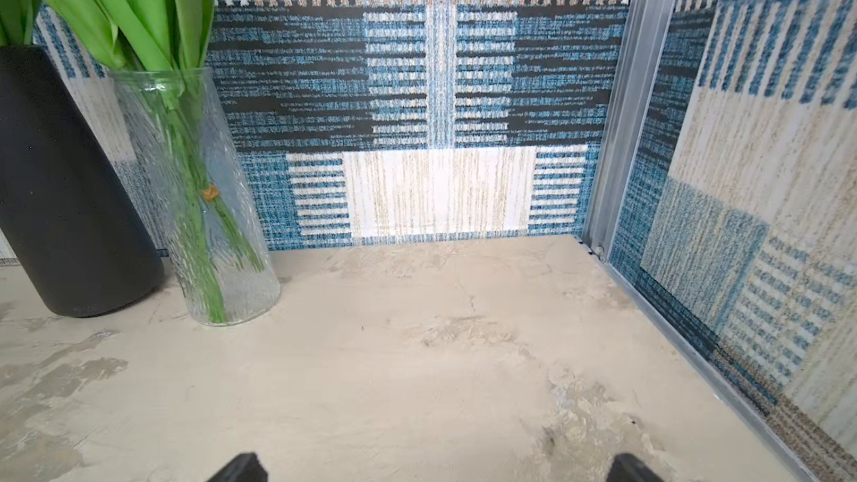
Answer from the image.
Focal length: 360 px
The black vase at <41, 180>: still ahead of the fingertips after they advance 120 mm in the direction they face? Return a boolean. True
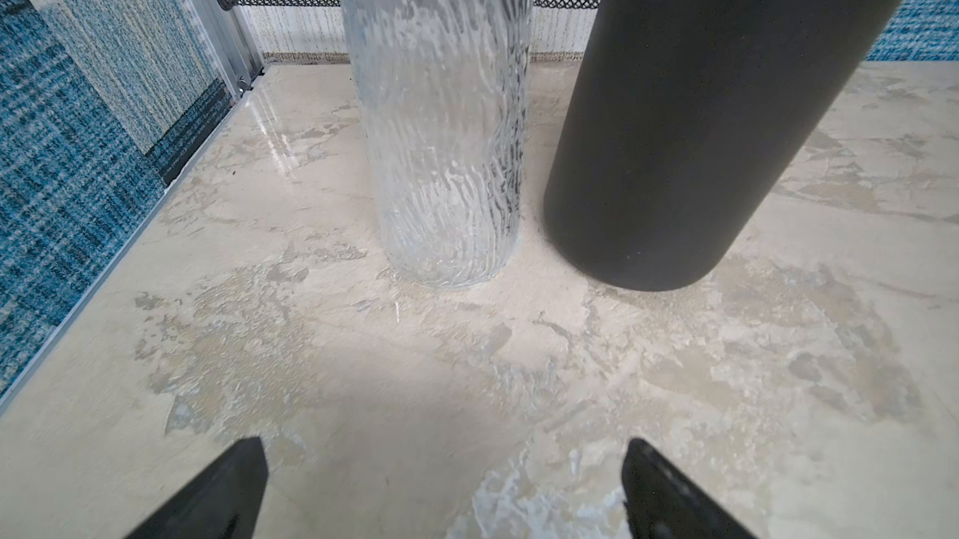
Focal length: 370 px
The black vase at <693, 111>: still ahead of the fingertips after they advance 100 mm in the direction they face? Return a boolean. False
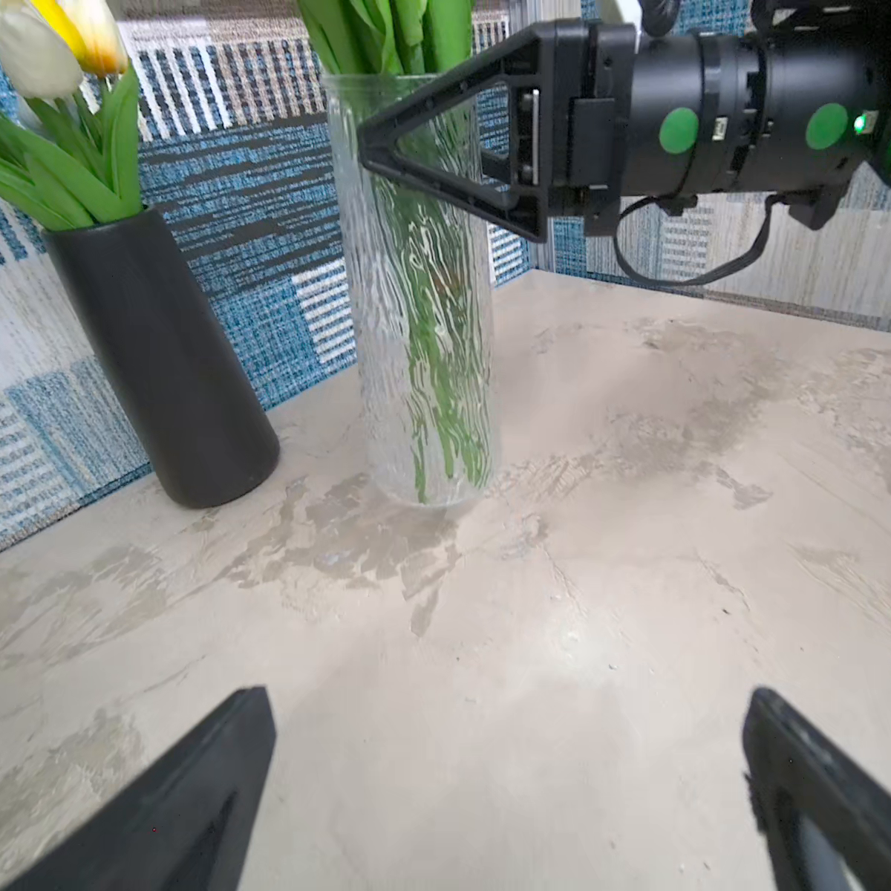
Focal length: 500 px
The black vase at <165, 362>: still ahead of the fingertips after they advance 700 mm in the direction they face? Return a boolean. False
